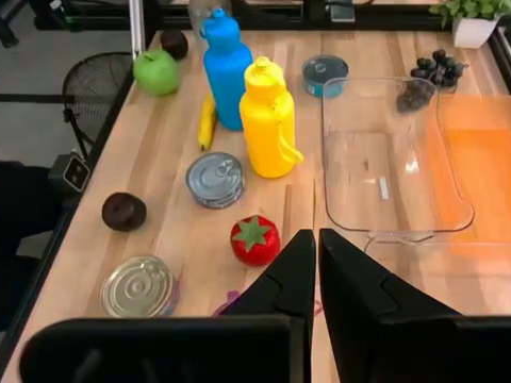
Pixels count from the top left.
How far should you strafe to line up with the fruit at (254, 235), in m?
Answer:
Left by 0.055 m.
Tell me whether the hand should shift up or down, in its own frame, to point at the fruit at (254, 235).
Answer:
Down.
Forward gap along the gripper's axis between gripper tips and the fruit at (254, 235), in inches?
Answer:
11.3 in.
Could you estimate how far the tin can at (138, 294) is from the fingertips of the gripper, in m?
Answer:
0.376 m.
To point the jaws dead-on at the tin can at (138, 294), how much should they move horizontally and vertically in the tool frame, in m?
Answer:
Left by 0.193 m and down by 0.208 m.
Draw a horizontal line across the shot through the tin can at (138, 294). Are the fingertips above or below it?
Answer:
Above.
